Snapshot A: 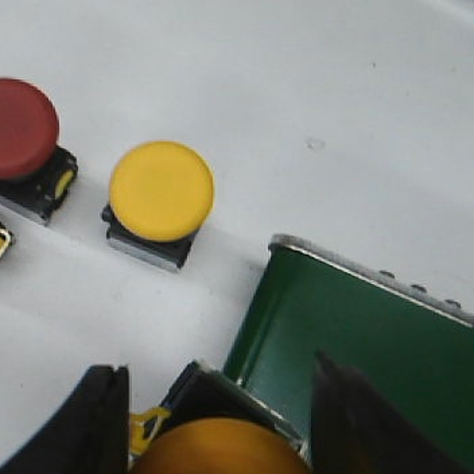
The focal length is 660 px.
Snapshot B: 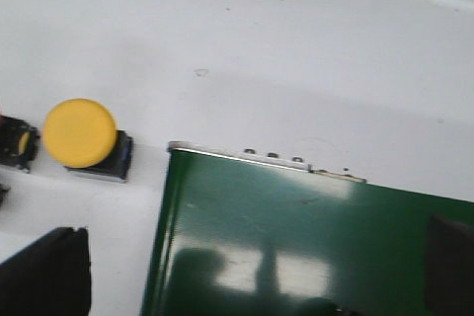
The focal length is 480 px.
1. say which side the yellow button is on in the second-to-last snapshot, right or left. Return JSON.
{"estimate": "left"}
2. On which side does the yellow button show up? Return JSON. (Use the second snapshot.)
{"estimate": "left"}
